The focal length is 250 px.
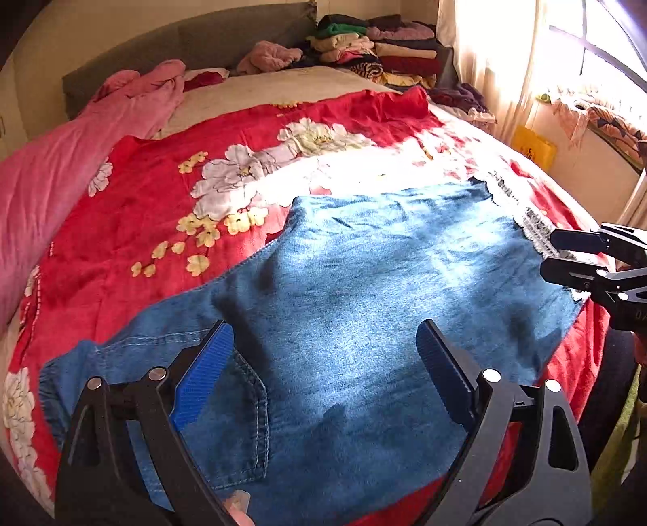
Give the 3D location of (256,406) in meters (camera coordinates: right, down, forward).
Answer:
(-0.038, 0.084, 0.121)

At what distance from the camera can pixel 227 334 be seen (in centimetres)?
10.5

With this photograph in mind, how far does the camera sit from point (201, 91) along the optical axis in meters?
0.97

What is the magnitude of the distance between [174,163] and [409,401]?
0.43 m

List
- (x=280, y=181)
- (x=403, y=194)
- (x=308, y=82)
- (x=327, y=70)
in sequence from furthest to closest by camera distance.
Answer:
(x=327, y=70) > (x=308, y=82) > (x=280, y=181) > (x=403, y=194)

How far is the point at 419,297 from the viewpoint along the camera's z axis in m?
0.17

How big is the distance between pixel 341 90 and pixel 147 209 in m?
0.78

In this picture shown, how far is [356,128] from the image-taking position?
1.346 ft

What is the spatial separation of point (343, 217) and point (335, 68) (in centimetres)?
164.4

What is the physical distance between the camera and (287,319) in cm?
15.5

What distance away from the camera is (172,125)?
0.59 m

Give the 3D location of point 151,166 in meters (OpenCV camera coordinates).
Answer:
(-0.291, -0.156, 0.330)

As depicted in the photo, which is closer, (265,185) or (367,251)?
(367,251)

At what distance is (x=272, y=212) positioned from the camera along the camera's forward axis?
0.24m

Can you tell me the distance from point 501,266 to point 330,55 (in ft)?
5.82

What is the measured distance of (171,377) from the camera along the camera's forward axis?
0.07 m

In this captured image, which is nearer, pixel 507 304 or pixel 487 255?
pixel 507 304
